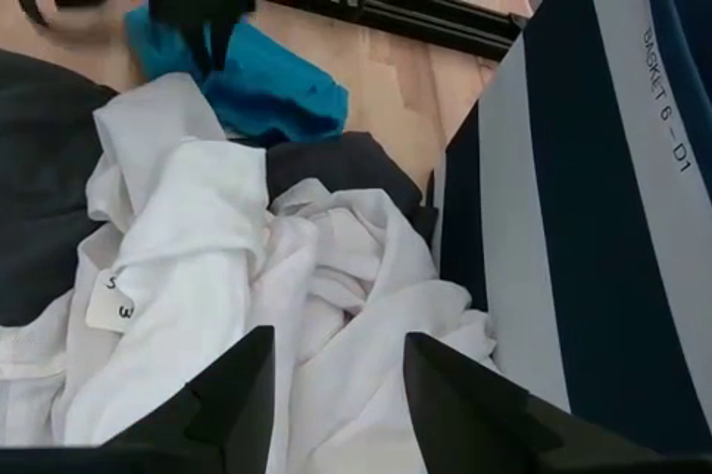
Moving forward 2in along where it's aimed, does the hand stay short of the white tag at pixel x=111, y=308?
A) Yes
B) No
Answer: A
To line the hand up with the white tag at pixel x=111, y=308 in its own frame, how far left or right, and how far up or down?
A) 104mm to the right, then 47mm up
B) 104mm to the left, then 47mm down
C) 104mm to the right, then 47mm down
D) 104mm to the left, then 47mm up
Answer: B
